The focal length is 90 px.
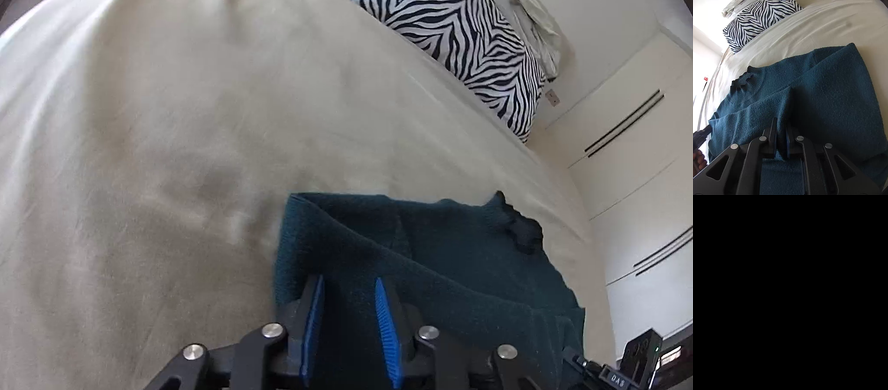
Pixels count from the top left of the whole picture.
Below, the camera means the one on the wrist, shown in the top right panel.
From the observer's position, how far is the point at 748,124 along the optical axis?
0.157 m

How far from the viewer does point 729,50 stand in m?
0.925

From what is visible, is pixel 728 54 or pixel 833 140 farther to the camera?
pixel 728 54

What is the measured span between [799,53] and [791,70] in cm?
4.8

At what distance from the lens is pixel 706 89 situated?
128.4cm

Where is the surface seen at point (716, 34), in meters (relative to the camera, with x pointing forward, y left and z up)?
(1.098, 1.464, 1.323)

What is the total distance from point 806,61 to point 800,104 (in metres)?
0.080

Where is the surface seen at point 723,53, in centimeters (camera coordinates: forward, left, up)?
(149.1, 144.9, 99.5)

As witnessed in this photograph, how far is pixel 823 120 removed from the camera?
0.105 m

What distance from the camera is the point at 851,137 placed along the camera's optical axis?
7.8cm

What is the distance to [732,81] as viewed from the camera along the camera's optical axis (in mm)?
281

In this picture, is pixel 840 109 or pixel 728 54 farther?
pixel 728 54

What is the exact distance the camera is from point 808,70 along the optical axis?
14.5cm

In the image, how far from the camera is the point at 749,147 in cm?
6.2

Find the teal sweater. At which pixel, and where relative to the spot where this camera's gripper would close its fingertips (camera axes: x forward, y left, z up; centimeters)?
[813, 89], offset (-0.2, -4.1, 4.9)

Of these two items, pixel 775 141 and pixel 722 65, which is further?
pixel 722 65

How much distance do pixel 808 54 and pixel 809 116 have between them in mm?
113

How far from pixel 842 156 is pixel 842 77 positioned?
96mm
